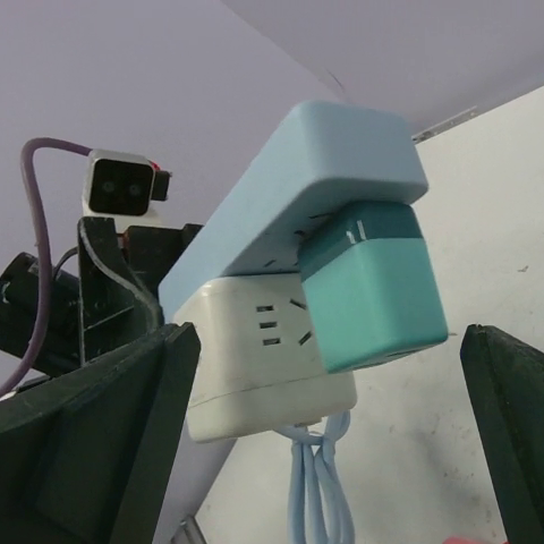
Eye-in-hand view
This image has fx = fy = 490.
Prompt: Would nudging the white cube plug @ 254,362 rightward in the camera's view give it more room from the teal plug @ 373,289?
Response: no

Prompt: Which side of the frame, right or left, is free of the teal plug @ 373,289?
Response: left

